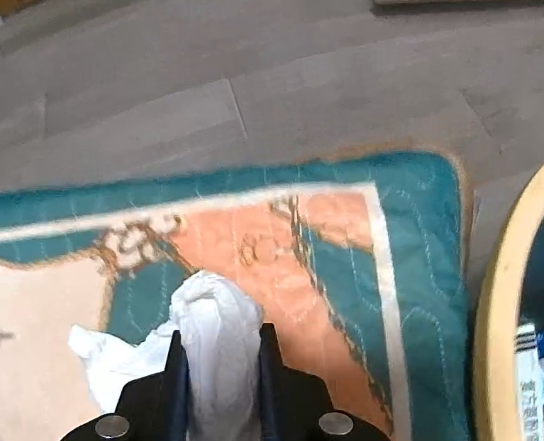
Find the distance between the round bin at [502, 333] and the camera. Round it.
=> 0.15 metres
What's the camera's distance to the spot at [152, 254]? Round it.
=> 0.22 metres
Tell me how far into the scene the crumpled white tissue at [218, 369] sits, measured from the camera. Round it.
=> 0.10 metres
